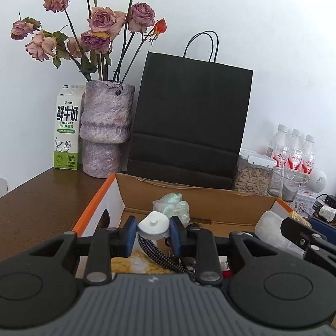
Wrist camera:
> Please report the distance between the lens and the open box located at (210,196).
Roughly 340 millimetres.
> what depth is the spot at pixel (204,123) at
Roughly 427 millimetres.
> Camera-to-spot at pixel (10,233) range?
Roughly 205 millimetres.
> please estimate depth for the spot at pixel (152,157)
Roughly 453 millimetres.
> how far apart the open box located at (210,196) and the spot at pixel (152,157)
Roughly 175 millimetres.
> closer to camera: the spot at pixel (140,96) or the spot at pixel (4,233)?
The spot at pixel (4,233).
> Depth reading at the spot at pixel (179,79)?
Roughly 410 millimetres.
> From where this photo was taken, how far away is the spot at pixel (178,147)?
Roughly 445 millimetres.
